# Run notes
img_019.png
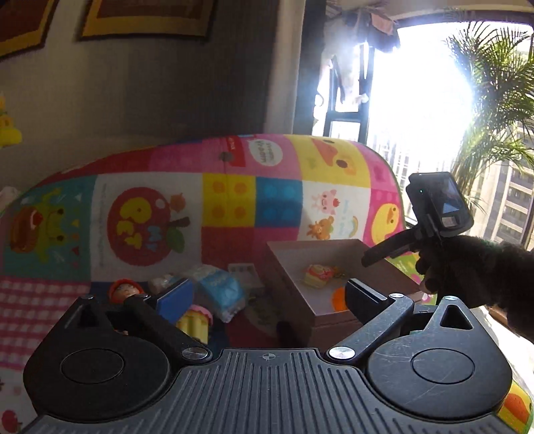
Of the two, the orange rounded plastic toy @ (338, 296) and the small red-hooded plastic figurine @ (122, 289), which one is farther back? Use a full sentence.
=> Comparing how far the orange rounded plastic toy @ (338, 296) and the small red-hooded plastic figurine @ (122, 289) are from the camera, the farther is the orange rounded plastic toy.
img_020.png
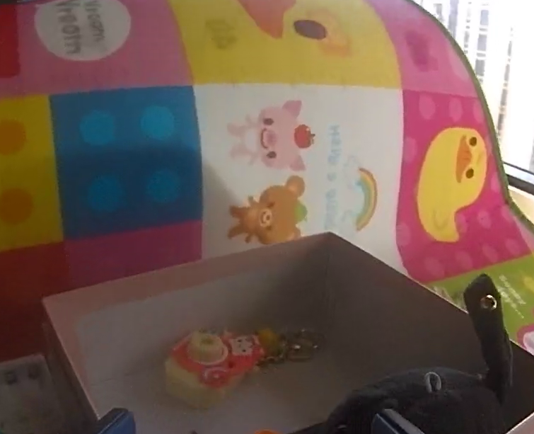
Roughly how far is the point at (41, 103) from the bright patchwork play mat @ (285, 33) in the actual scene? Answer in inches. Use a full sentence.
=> The estimated distance from the bright patchwork play mat @ (285, 33) to the point at (41, 103) is 8.0 inches.
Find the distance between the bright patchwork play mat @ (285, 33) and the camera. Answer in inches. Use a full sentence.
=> The estimated depth of the bright patchwork play mat @ (285, 33) from the camera is 16.4 inches.
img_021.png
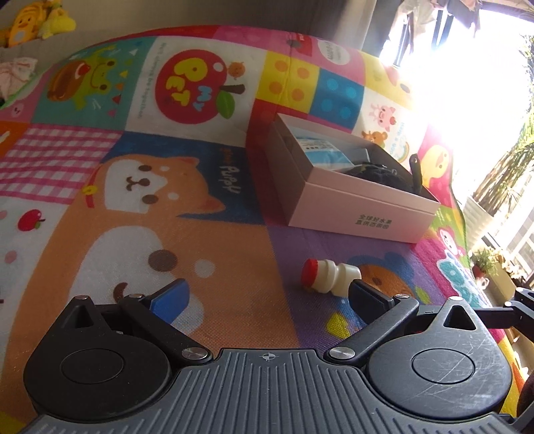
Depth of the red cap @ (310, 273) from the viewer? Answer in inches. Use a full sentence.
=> Along the camera's viewing axis, the red cap @ (310, 273) is 7.1 inches out.
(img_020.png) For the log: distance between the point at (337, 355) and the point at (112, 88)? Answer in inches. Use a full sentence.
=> The point at (112, 88) lies at a distance from the point at (337, 355) of about 9.2 inches.
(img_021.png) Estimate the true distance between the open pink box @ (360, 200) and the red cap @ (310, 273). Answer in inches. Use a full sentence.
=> The open pink box @ (360, 200) and the red cap @ (310, 273) sit about 4.2 inches from each other.
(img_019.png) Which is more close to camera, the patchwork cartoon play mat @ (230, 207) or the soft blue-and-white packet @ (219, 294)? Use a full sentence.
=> The nearer to the camera, of the patchwork cartoon play mat @ (230, 207) and the soft blue-and-white packet @ (219, 294), is the soft blue-and-white packet.
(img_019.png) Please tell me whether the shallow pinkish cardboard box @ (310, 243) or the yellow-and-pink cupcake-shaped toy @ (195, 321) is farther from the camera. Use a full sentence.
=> Given the shallow pinkish cardboard box @ (310, 243) and the yellow-and-pink cupcake-shaped toy @ (195, 321), the farther one from the lens is the shallow pinkish cardboard box.
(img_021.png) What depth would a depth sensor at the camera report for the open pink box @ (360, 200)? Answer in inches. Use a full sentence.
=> Along the camera's viewing axis, the open pink box @ (360, 200) is 9.5 inches out.
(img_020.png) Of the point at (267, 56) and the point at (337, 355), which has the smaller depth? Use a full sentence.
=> Of the point at (267, 56) and the point at (337, 355), the camera is closer to the point at (337, 355).
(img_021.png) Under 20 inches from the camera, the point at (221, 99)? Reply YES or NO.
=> YES
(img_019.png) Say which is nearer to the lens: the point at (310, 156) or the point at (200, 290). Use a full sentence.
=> Out of the point at (310, 156) and the point at (200, 290), closest to the camera is the point at (200, 290).
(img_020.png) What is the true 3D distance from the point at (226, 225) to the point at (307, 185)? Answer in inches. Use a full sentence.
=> The straight-line distance between the point at (226, 225) and the point at (307, 185) is 3.0 inches.
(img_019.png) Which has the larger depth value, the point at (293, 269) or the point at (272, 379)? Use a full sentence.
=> Between the point at (293, 269) and the point at (272, 379), the object deeper in the scene is the point at (293, 269).
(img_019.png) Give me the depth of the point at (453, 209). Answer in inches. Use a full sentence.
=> Looking through the camera, the point at (453, 209) is about 10.0 inches away.
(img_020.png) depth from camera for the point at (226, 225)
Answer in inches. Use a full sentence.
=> The camera is separated from the point at (226, 225) by 15.3 inches.
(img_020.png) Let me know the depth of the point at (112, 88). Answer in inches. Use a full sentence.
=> The depth of the point at (112, 88) is 13.3 inches.
